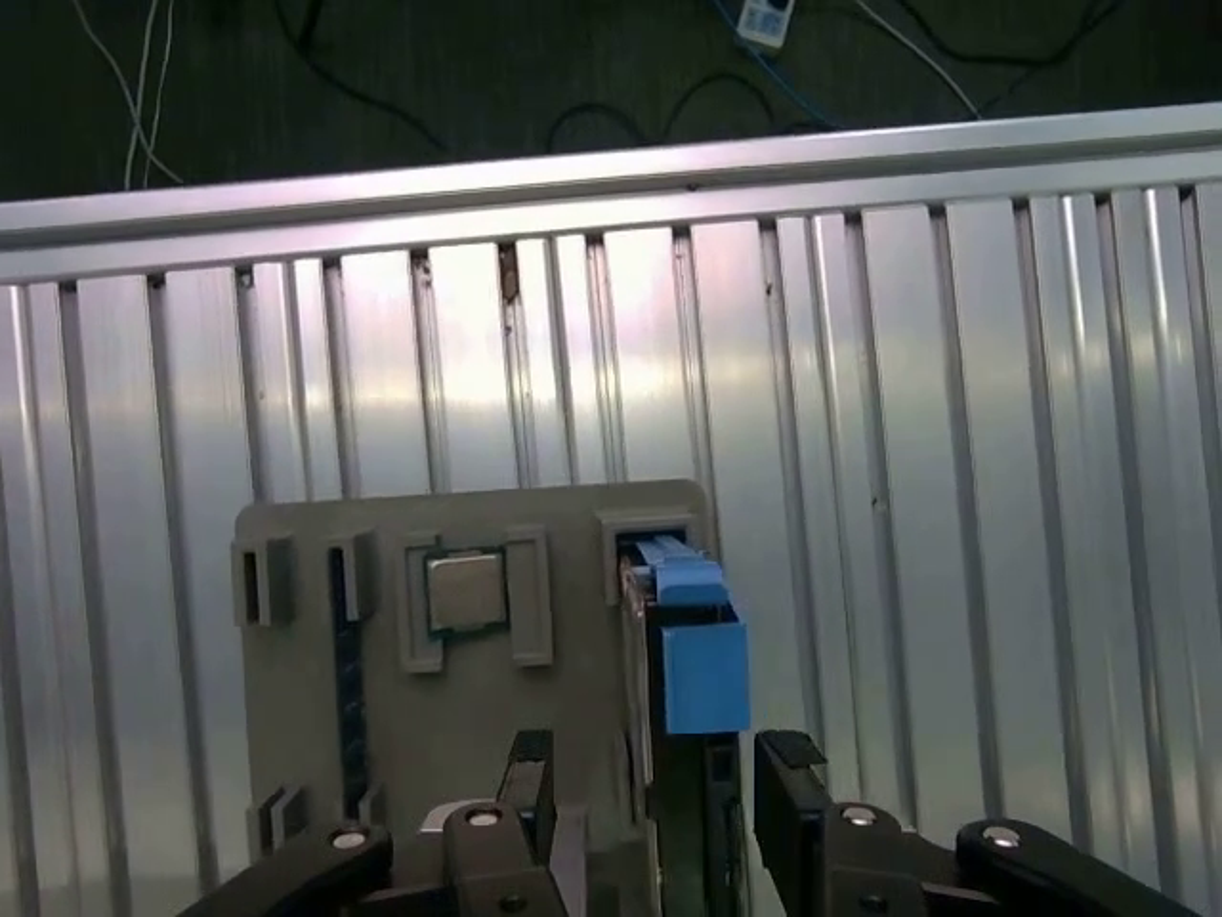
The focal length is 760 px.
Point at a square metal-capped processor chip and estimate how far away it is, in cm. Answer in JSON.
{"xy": [464, 577], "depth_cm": 32.5}
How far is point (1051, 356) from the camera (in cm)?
34.8
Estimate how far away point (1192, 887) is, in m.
0.344
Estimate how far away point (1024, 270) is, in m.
0.354
